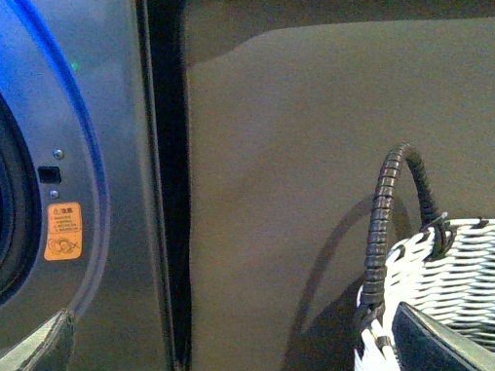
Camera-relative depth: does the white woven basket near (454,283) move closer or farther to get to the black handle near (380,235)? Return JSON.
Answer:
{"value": "closer"}
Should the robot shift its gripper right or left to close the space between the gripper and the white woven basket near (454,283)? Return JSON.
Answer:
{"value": "right"}
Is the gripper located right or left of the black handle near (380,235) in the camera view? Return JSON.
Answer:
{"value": "left"}
